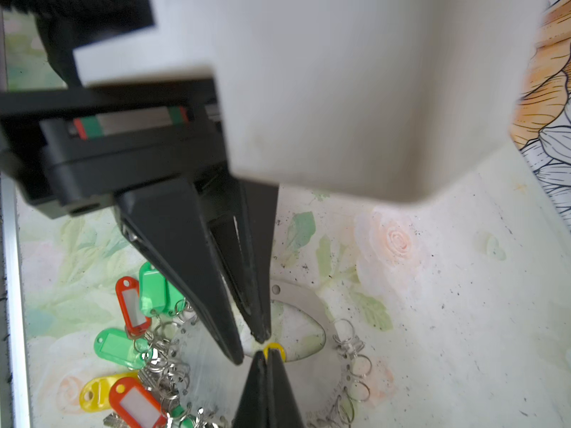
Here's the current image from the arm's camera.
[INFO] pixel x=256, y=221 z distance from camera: 10 centimetres.
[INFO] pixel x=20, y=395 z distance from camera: 16 centimetres.
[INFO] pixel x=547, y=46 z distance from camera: 45 centimetres.
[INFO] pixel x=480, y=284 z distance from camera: 33 centimetres.
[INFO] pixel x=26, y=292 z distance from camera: 18 centimetres.
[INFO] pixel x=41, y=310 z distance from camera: 18 centimetres.
